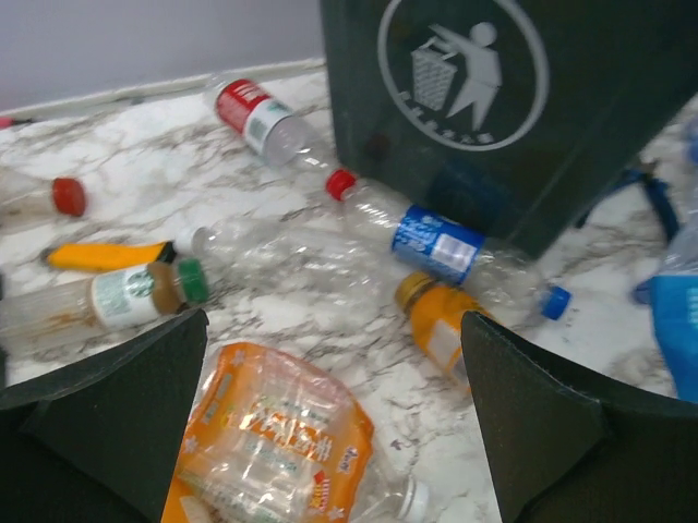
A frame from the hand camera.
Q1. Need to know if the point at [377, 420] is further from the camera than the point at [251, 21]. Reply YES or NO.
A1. NO.

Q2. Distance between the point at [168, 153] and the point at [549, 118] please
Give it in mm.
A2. ~428 millimetres.

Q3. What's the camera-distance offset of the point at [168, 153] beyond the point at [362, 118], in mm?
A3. ~115 millimetres.

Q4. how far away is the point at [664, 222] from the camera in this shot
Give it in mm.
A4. ~477 millimetres.

